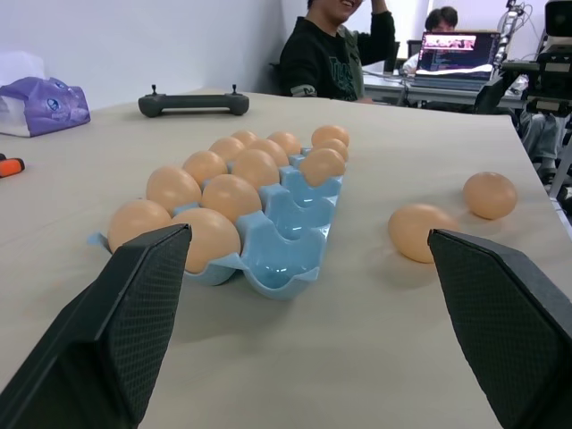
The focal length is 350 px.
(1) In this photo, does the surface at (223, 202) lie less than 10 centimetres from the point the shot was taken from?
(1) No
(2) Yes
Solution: 1
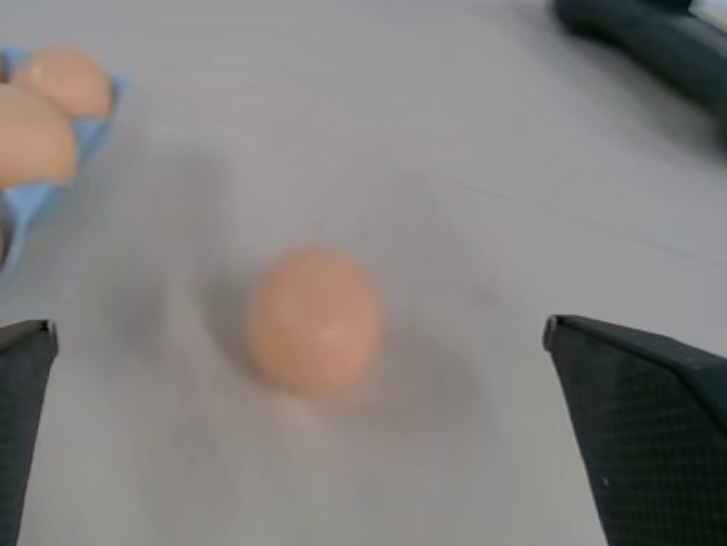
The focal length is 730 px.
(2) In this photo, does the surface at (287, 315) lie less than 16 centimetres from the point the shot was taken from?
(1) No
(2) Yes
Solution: 1
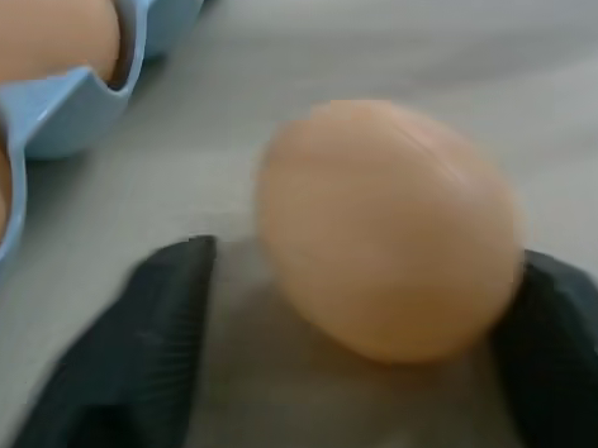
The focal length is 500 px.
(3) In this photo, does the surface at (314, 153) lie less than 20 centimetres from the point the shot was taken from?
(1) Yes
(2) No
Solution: 1
